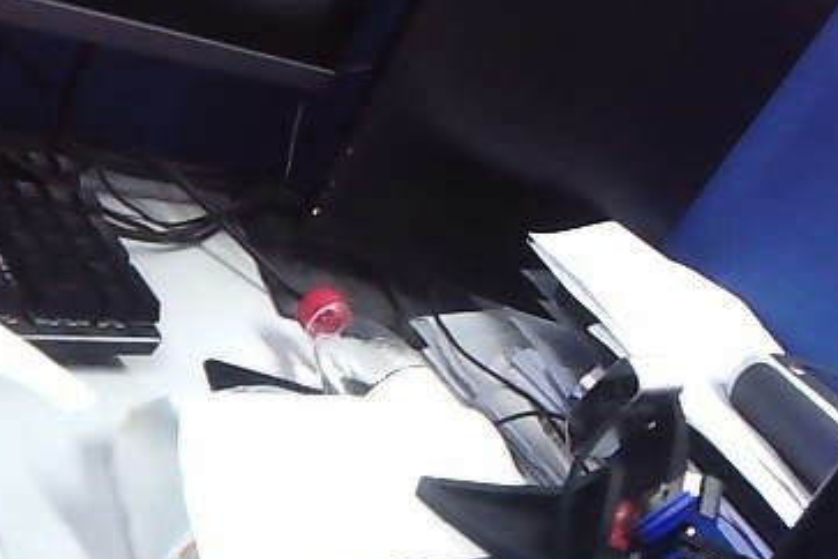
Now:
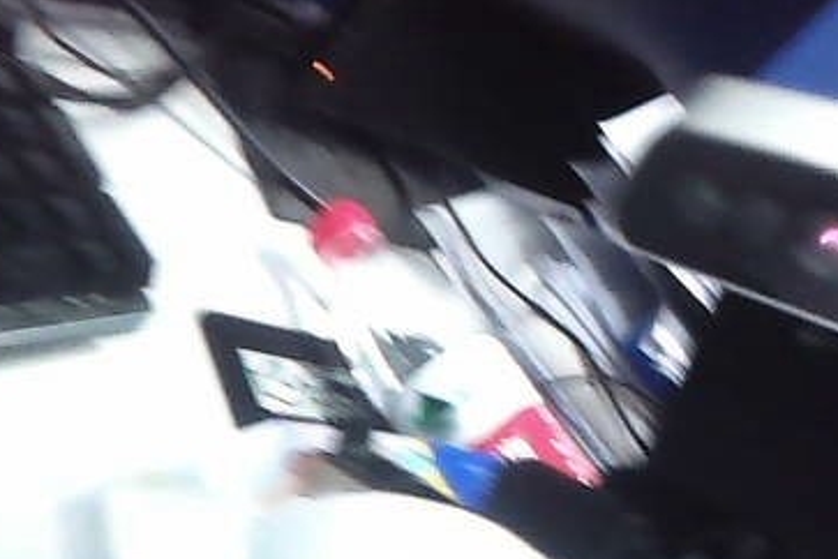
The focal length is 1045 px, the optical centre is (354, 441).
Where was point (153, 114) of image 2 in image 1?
[192, 250]
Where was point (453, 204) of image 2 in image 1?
[441, 315]
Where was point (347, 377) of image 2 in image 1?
hidden
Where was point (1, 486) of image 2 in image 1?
[43, 430]
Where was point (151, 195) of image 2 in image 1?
[182, 293]
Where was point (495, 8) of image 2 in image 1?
[441, 157]
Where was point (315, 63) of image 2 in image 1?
[313, 210]
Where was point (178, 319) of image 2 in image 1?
[191, 364]
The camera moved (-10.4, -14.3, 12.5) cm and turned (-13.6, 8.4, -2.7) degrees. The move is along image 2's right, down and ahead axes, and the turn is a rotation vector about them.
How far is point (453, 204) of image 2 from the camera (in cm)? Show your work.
In image 1: (441, 315)
Lens distortion: small
With the camera's turn undone = (441, 315) rotated by (13.6, -8.4, 2.7) degrees = (300, 52)
Shift in x = 300 − 453 = -153 px
Pixels from centre = 300 − 354 = -54 px
Depth = (focal length × move right − pixels from centre × move ahead) ÷ shift = (1045 × (-10.4) − (-54) × 12.5) ÷ (-153) = (-10868 − (-675)) ÷ (-153) = -10193 ÷ (-153) = 66.6 cm
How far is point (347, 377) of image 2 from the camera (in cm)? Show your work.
In image 1: hidden, so can't triangulate
Depth by eye ≈ 49.2 cm
